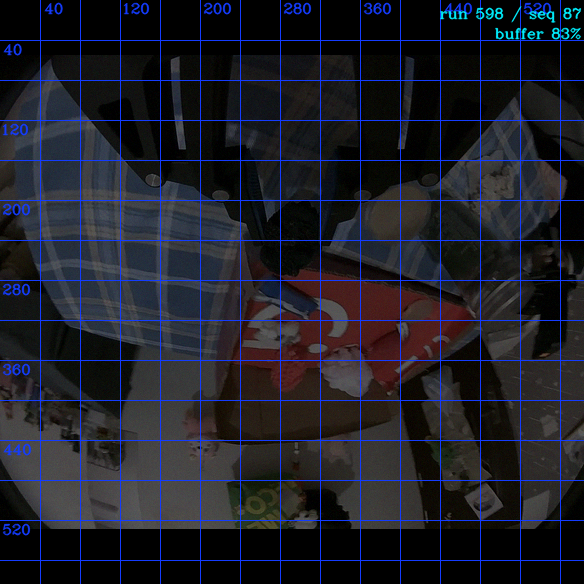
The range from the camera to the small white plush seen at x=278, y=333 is 28.2 cm.
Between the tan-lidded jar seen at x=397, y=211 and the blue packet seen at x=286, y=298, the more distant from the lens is the blue packet.
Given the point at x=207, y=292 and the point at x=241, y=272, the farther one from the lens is the point at x=207, y=292.
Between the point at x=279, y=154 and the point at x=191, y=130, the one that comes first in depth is the point at x=191, y=130.
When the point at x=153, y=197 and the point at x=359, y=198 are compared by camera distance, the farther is the point at x=153, y=197.
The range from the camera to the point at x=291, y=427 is 33.1 cm.
